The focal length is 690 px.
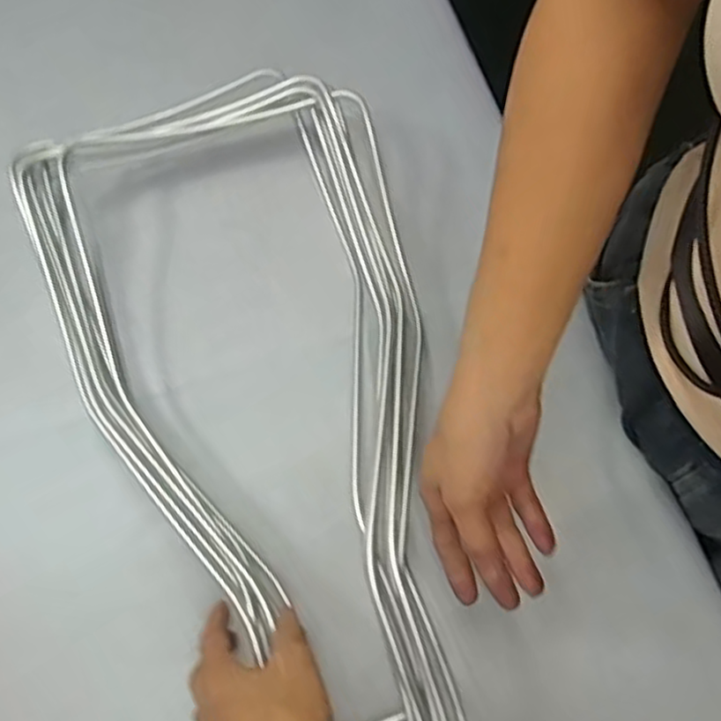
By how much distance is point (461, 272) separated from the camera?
1.800 feet

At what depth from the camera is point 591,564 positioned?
48.6 centimetres

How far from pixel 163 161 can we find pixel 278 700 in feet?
1.458

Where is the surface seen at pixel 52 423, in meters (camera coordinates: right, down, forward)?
(-0.236, 0.048, 0.525)

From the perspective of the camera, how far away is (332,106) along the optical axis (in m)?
0.552

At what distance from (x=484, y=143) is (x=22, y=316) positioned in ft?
1.356

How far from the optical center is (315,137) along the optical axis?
0.574 metres

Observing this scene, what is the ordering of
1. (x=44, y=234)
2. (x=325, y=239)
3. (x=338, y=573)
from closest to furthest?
(x=338, y=573) → (x=44, y=234) → (x=325, y=239)

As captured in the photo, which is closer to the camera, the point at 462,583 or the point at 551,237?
the point at 551,237

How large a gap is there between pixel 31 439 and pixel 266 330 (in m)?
0.197

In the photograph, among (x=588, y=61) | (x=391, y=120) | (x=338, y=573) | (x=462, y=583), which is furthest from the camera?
(x=391, y=120)

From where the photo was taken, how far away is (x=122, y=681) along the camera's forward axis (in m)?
0.466

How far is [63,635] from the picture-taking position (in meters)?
0.483

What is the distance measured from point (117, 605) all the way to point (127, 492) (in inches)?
3.12

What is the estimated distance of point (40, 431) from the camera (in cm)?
52.4

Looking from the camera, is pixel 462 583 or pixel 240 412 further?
pixel 240 412

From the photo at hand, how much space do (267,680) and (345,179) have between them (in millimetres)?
373

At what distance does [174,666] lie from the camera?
1.519ft

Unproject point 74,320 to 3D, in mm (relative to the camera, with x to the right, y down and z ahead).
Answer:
(-210, -29, 507)

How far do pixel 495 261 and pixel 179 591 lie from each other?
0.314 metres

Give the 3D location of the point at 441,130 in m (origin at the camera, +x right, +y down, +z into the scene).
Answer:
(0.070, -0.201, 0.615)

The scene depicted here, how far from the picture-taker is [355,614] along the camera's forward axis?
1.522ft
